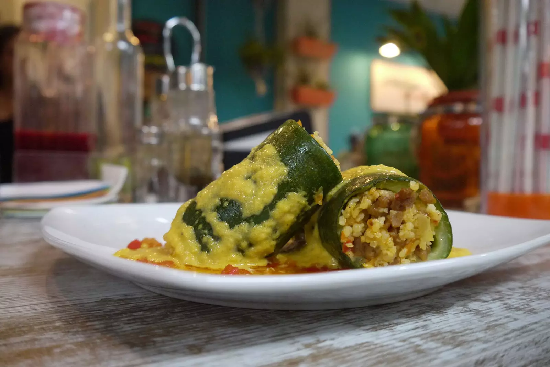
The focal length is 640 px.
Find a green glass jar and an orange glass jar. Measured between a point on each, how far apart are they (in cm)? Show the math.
Green glass jar: at (393, 143), depth ≈ 102.2 cm
Orange glass jar: at (451, 149), depth ≈ 93.4 cm
Difference in the image plane ≈ 7.1 cm
Depth difference = 102.2 − 93.4 = 8.8 cm
Total distance = √(difference in the image plane² + depth difference²) = √(7.1² + 8.8²) = 11.3 cm
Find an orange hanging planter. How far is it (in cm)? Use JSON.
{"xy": [314, 47], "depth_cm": 246.6}
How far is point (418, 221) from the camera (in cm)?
54.8
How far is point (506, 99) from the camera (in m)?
0.79
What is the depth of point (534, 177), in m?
0.76
